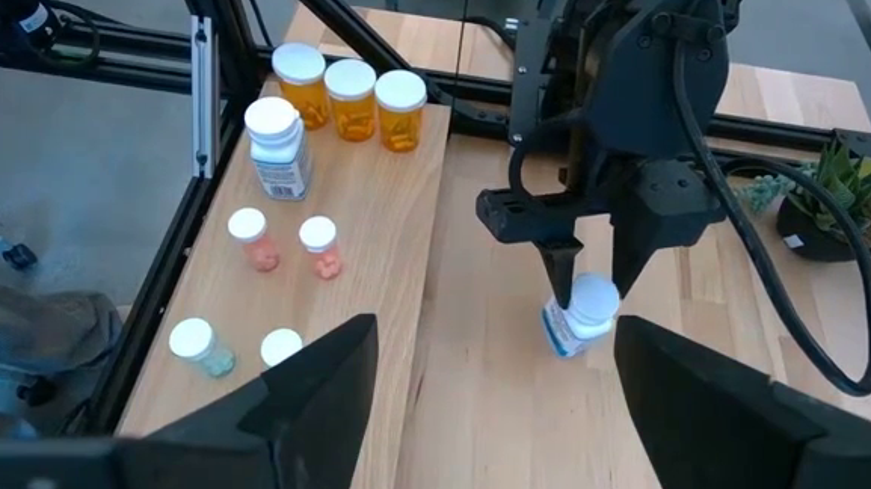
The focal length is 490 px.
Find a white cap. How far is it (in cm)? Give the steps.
Location: (350, 74)
Edges: (325, 79), (375, 79)
Apparent span = 375 - 325 = 50 px
Real span ~ 4.3 cm
Depth = focal length * real span / apparent span = 490 * 4.3 / 50 = 42.1 cm
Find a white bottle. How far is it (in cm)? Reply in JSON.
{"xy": [575, 326], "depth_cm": 37.9}
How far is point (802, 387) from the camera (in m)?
0.442
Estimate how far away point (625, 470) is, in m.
0.397
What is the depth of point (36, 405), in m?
1.117
